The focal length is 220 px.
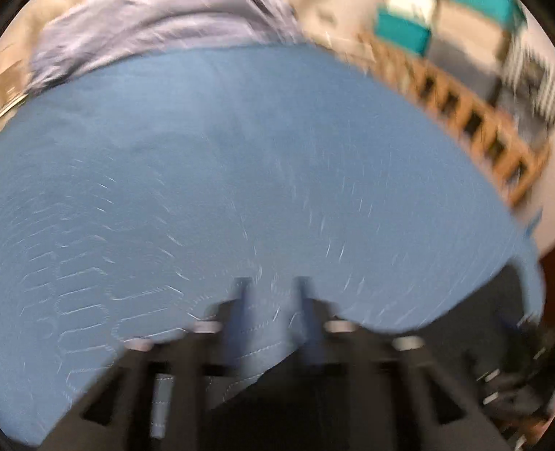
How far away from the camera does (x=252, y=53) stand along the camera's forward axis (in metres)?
0.645

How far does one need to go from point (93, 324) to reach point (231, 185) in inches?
8.31

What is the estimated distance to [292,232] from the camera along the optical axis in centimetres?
22.8

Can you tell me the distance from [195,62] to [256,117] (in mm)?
424

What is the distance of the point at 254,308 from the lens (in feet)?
0.586

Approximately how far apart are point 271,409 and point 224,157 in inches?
10.99

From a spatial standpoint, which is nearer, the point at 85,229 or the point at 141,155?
the point at 85,229

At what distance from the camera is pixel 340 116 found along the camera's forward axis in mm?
406

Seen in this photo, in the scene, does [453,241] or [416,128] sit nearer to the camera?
[453,241]

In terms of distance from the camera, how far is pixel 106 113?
323mm

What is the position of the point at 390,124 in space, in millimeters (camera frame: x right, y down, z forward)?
(267, -238, 442)

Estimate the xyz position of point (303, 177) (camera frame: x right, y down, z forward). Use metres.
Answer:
(0.033, -0.061, 0.278)

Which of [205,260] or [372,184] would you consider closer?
[205,260]

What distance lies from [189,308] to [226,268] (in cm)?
4.9

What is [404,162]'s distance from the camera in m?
0.353

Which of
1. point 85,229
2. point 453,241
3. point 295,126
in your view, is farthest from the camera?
point 295,126

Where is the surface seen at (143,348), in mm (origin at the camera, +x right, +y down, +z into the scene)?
(-47, 43, 59)

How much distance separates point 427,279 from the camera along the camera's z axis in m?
0.221

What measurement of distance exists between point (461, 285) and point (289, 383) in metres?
0.265

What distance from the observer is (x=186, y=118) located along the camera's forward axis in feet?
1.061

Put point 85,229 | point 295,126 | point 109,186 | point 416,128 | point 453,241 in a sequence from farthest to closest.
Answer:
point 416,128
point 295,126
point 453,241
point 109,186
point 85,229

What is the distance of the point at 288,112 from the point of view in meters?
0.377

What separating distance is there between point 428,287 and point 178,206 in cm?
30.1
